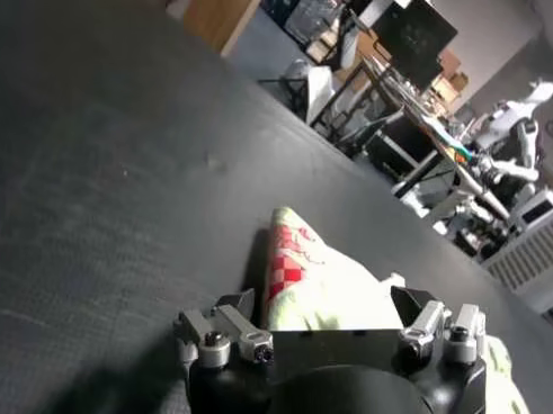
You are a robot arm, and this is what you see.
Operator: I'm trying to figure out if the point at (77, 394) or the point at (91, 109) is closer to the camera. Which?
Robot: the point at (77, 394)
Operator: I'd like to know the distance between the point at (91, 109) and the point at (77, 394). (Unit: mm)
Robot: 198 mm
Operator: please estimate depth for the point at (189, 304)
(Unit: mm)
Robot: 216 mm
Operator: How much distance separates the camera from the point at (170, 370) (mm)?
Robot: 183 mm
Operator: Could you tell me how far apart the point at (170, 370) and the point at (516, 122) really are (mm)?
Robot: 2972 mm
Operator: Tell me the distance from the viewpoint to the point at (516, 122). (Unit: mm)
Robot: 2477 mm
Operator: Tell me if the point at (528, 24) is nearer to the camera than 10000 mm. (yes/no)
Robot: yes
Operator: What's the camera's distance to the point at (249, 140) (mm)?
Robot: 411 mm
